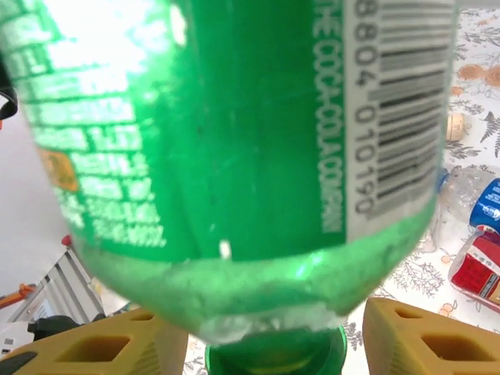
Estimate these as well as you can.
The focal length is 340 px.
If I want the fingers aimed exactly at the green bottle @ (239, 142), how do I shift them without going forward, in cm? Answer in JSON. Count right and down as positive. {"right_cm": -1, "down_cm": -6}
